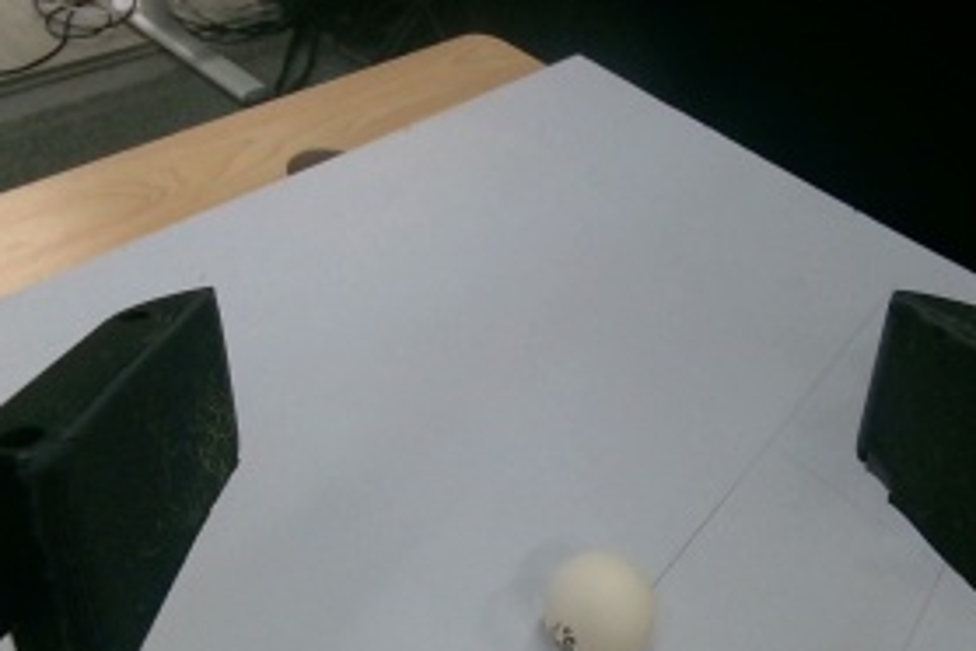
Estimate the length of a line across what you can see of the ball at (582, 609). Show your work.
Actual size: about 3.9 cm
Edges: (543, 609), (655, 609)
Apparent size = 655 - 543 = 112 px
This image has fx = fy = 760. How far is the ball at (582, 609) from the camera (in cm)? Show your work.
Depth = focal length * actual size / apparent size = 760 * 3.9 / 112 = 26.5 cm
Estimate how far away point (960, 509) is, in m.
0.085
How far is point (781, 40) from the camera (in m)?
1.160
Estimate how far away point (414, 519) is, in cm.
30.8
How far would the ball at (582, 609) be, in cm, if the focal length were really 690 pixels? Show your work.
Depth = focal length * actual size / apparent size = 690 * 3.9 / 112 = 24.0 cm
